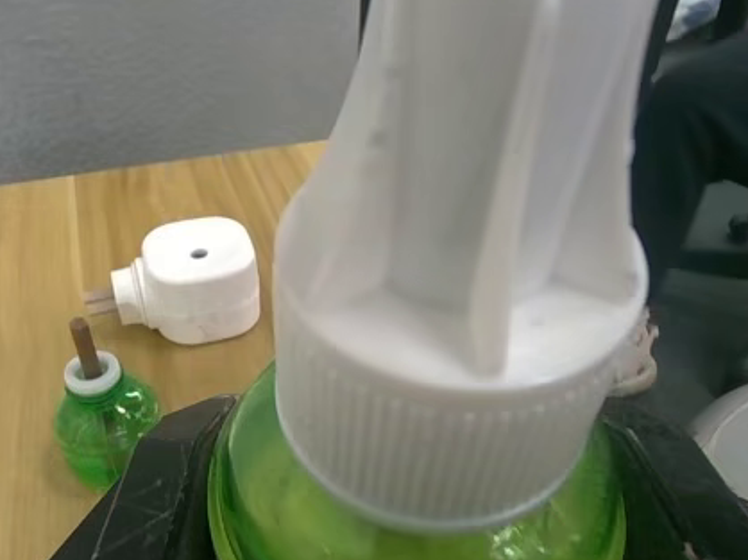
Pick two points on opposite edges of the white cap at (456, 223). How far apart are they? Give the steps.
Real size ≈ 2.9 cm
Endpoints: (284, 216), (633, 232)
Size in the image = √((633 - 284)² + (232 - 216)²) = 349 px
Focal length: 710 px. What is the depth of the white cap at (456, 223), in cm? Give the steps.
Distance from the camera = focal length · real size / size in the image = 710 · 2.9 / 349 = 5.9 cm
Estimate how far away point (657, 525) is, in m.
0.065
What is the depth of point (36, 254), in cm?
42.3
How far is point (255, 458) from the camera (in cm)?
6.6
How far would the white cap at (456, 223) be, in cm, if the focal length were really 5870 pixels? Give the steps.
Distance from the camera = focal length · real size / size in the image = 5870 · 2.9 / 349 = 48.8 cm
